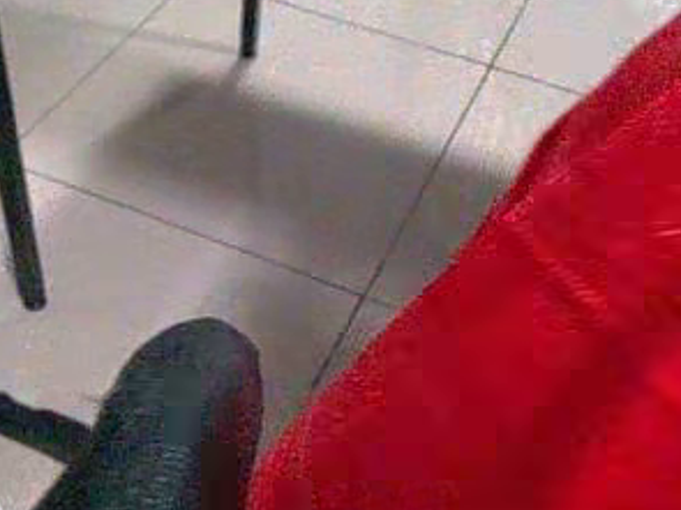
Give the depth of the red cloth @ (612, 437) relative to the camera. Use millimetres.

61

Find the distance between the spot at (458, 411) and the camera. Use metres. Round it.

0.07

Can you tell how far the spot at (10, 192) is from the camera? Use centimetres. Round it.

92

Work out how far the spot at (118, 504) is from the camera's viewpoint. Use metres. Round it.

0.06

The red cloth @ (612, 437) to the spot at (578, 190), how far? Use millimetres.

22

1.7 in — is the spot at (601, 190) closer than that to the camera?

No

